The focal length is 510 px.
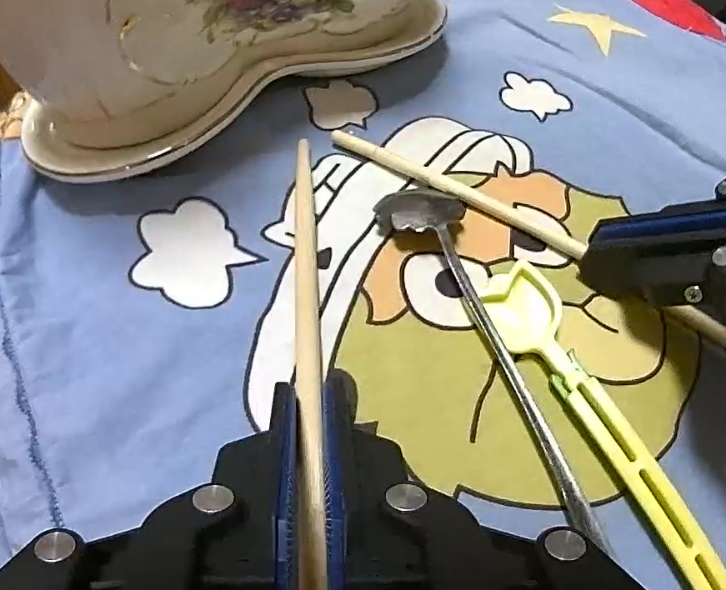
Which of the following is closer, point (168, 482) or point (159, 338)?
point (168, 482)

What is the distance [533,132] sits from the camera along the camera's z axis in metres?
0.187

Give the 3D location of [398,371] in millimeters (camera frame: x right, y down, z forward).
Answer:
(10, 20, 135)

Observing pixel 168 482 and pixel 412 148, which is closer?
pixel 168 482

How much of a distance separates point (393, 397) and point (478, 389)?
0.023 meters

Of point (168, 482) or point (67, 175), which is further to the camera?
point (67, 175)

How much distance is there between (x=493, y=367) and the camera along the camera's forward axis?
13.5 centimetres

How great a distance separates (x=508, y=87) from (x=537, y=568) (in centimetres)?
18.9

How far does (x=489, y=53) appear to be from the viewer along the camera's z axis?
21.3cm

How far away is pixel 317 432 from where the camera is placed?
0.113m

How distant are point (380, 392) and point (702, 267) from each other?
91 millimetres

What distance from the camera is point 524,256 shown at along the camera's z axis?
0.155 meters

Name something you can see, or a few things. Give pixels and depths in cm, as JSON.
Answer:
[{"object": "blue cartoon cloth", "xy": [112, 373], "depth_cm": 13.1}, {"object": "wooden chopstick", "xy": [307, 265], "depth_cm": 14.2}]

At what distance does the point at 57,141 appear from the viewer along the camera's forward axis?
156 millimetres

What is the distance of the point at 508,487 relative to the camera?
0.386ft

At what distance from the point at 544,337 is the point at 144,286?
11.9 centimetres

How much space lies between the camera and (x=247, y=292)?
0.484 feet

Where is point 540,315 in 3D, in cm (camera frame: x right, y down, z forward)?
(5.1, 0.6, 14.1)
